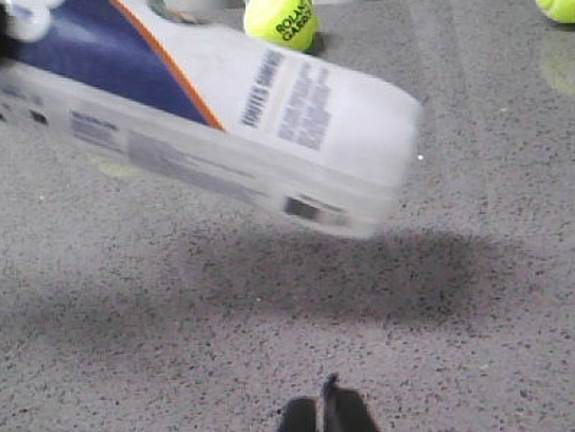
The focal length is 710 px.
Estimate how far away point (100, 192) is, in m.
0.58
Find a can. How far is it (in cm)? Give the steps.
Pixel: (172, 104)
Opposite edges: (138, 165), (187, 23)
Size in the image = sqrt((187 - 138)^2 + (165 - 23)^2) = 150 px
Real size ≈ 6.4 cm
Distance from the camera = focal length * real size / size in the image = 710 * 6.4 / 150 = 30.3 cm
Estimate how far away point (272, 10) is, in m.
0.64
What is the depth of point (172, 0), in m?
0.91
